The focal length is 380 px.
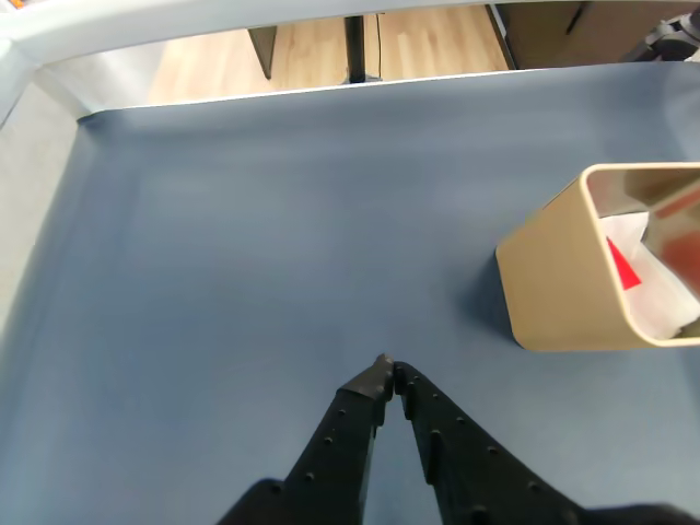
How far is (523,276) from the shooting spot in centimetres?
25.0

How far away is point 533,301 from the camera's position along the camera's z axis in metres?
0.238

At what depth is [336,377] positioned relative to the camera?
10.58 inches

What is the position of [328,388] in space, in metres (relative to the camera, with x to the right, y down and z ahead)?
(-0.013, 0.085, 0.266)

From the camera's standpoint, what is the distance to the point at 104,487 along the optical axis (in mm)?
255

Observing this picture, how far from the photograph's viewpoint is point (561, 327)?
0.679 ft

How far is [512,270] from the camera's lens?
0.268 metres

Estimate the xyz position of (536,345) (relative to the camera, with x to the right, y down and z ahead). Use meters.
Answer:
(0.121, 0.049, 0.244)

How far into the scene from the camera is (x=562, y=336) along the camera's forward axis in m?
0.207

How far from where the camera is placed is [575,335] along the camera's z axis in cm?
19.5
